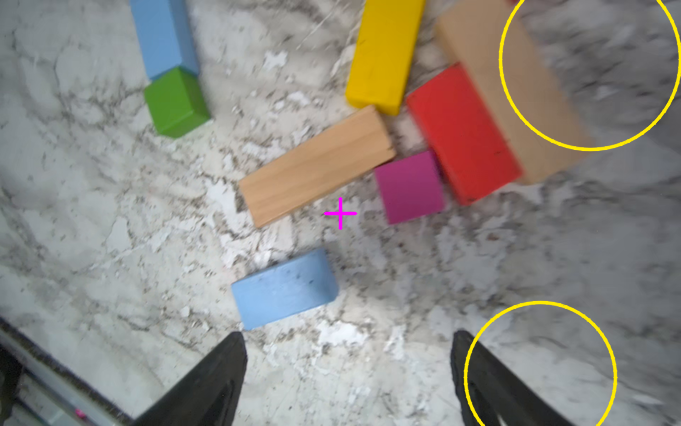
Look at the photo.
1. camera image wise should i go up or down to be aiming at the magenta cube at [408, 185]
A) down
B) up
B) up
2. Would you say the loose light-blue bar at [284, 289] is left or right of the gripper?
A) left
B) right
A) left
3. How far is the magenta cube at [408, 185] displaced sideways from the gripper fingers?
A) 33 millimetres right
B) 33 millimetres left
A) 33 millimetres right
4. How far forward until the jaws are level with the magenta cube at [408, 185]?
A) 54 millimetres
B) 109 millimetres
A) 54 millimetres
